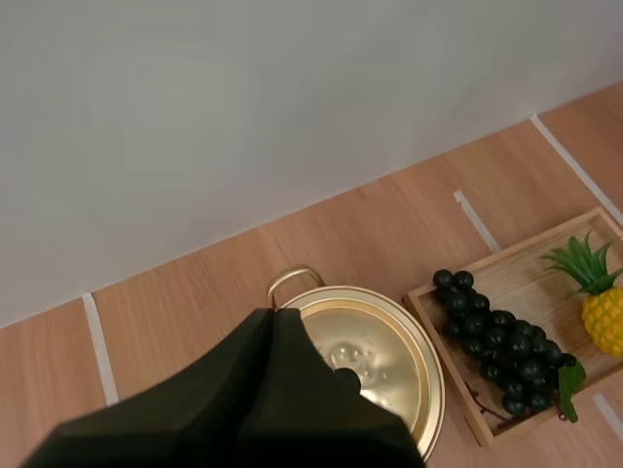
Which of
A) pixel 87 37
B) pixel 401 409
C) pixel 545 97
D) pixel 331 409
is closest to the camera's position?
pixel 331 409

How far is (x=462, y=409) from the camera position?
14.76 inches

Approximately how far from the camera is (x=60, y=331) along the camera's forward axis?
0.405m

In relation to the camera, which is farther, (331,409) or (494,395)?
(494,395)

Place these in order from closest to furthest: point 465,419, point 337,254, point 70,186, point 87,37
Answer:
point 87,37 < point 70,186 < point 465,419 < point 337,254

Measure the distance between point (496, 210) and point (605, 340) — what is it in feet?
0.586

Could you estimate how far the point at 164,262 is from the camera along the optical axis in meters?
0.438

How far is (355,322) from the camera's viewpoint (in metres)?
0.339

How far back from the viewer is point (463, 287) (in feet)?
1.276

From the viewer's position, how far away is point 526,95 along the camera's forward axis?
1.517ft

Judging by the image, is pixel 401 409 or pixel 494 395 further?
pixel 494 395

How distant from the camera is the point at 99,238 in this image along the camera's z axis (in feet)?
1.119

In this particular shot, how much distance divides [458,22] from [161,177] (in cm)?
27.1

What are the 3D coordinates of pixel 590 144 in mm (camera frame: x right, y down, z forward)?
(368, -119, 507)

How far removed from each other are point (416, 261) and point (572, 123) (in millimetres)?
315

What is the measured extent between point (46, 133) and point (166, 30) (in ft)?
0.323

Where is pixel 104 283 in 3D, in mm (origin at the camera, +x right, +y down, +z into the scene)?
(-238, 56, 418)

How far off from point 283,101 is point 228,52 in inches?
2.66

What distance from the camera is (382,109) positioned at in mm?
360

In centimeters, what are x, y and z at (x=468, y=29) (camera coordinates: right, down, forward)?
(12.6, -17.0, 31.3)

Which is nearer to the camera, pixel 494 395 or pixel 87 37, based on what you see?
pixel 87 37

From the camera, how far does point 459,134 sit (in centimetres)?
47.6

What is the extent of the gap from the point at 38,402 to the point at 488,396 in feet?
1.478
